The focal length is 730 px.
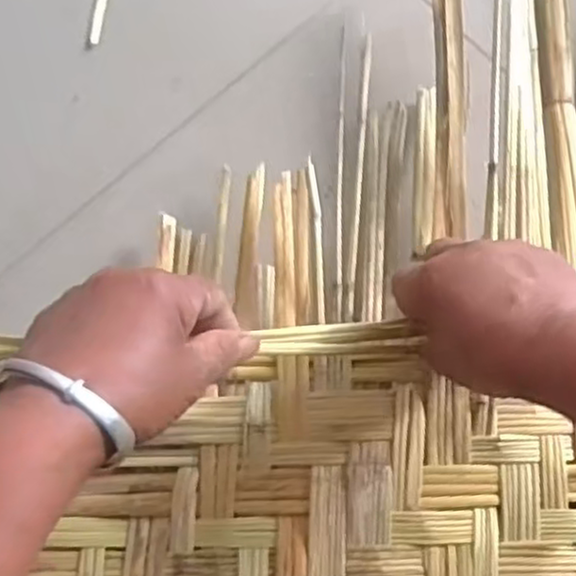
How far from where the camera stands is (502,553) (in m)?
0.402

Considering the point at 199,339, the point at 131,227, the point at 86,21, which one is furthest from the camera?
the point at 86,21

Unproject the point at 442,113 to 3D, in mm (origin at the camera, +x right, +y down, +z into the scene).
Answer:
(99, -109, 473)

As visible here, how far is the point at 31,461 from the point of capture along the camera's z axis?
0.275 m

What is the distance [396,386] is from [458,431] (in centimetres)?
4.7

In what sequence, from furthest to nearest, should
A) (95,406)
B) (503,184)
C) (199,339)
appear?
(503,184) > (199,339) > (95,406)

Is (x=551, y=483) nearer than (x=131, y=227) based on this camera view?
Yes

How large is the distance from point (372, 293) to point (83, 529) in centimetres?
23.3

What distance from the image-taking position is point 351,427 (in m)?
0.437

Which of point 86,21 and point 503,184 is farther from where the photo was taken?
point 86,21

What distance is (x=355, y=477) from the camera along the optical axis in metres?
0.425

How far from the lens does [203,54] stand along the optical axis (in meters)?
0.567

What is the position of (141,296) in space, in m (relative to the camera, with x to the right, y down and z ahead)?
(-0.063, 0.005, 0.331)

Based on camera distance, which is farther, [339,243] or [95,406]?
[339,243]

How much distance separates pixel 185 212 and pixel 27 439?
0.878 feet

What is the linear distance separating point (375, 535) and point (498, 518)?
0.243ft

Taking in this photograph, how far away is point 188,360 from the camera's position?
33.5cm

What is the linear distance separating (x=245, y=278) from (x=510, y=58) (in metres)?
0.217

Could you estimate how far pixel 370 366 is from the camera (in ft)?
1.446

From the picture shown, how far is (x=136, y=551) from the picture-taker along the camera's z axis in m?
0.440

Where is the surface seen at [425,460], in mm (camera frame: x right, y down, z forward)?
(82, 104, 421)

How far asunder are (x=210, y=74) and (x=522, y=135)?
23.3cm

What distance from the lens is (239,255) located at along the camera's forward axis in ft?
1.598
